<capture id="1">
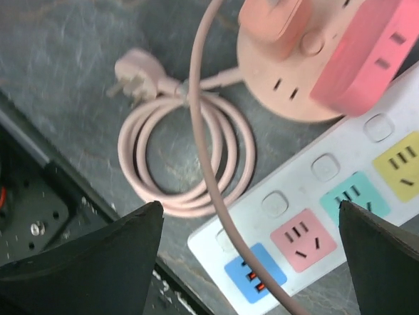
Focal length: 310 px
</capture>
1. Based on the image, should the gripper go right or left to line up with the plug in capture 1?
Left
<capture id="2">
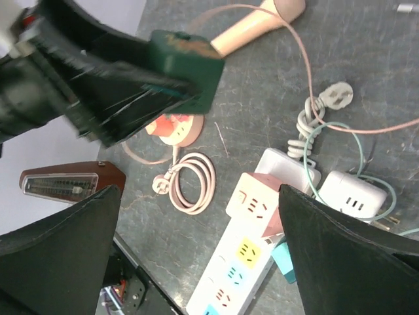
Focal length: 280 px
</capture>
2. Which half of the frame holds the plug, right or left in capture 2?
Right
